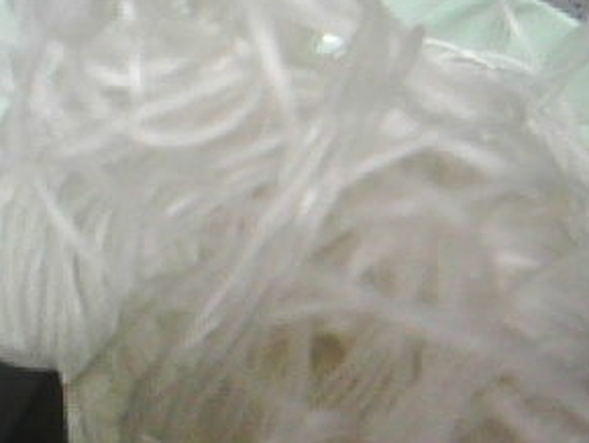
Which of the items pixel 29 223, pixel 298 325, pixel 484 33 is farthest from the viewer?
pixel 484 33

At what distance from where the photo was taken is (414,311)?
0.366 ft

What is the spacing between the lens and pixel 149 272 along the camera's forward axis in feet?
0.405

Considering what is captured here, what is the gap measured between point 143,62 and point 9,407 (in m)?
0.053

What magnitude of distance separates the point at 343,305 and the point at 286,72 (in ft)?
0.111

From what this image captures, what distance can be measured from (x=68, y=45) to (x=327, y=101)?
0.120ft

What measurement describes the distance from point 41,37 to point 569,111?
9.2cm

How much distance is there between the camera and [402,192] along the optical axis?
0.398ft

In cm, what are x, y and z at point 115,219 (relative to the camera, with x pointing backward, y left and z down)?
(-12.8, 2.2, 0.0)

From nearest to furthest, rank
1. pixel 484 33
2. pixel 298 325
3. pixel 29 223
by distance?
pixel 298 325
pixel 29 223
pixel 484 33

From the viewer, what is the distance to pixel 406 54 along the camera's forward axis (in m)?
0.128

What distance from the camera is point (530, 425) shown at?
106 mm

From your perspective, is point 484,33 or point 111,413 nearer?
point 111,413

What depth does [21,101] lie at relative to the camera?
13.8cm

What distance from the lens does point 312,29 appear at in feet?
0.443

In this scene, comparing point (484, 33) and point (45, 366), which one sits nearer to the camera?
point (45, 366)

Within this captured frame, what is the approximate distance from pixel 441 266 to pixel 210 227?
0.028 metres

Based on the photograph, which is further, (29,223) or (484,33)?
(484,33)

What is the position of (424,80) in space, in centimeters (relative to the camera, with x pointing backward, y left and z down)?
(-13.5, -1.8, -1.9)

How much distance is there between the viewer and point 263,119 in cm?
12.7

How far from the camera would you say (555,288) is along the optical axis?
0.386ft

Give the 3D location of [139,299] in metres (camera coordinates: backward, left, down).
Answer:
(-0.123, 0.019, 0.009)
